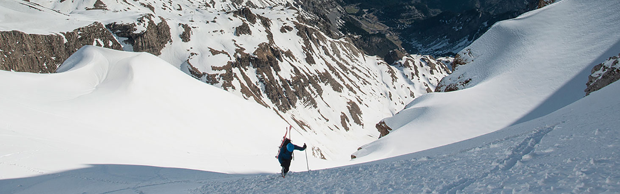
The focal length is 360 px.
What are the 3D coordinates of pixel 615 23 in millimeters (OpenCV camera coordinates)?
(24834, -5986, 29482)

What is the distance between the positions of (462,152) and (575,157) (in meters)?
3.34

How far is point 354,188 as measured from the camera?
9.16 metres

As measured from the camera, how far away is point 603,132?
8.12m

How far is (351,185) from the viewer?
31.0ft

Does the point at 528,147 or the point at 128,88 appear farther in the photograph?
the point at 128,88

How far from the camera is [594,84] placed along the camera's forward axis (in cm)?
2221

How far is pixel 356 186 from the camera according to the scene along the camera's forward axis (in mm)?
9250

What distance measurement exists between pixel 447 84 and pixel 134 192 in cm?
2913

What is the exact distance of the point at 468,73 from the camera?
32.7 metres

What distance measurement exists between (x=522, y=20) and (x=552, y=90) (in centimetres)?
1302

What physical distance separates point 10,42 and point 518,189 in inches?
2816

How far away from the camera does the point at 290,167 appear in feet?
76.0

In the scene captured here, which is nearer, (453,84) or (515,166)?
(515,166)

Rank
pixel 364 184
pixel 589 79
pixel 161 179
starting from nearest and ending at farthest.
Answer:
pixel 364 184
pixel 161 179
pixel 589 79

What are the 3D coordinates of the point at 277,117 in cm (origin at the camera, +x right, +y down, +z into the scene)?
(-406, 264, 4525)

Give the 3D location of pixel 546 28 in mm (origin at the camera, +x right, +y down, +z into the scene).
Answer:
(22088, -6458, 33922)

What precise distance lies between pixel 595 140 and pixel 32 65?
73.7 meters

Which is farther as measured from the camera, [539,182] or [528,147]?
[528,147]

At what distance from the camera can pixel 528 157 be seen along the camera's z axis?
7984 mm

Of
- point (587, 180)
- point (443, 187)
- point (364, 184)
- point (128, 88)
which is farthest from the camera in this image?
point (128, 88)

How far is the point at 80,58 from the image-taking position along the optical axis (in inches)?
1394

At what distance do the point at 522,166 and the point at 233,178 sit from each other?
10454mm
